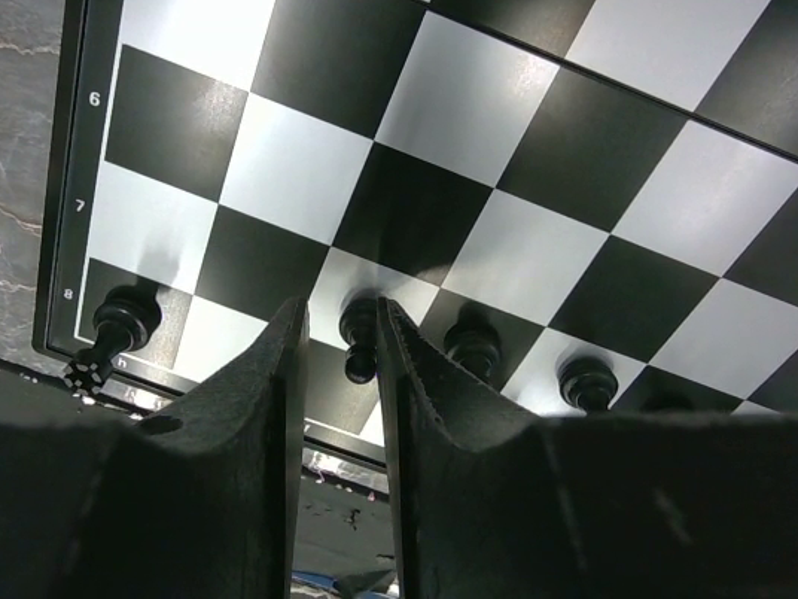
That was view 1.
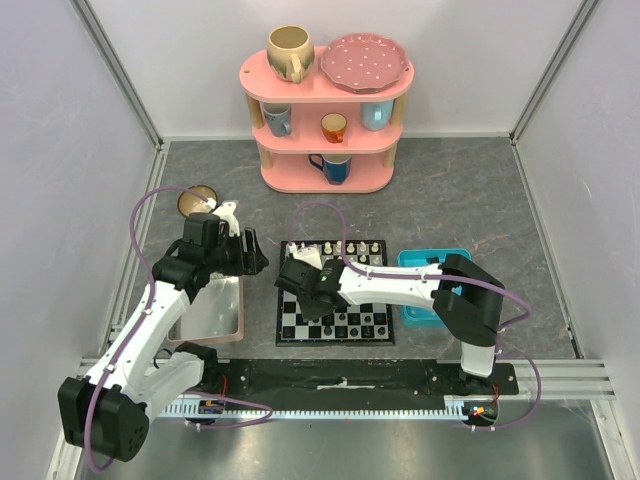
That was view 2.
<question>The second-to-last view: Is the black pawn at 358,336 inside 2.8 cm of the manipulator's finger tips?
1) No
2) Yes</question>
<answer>2) Yes</answer>
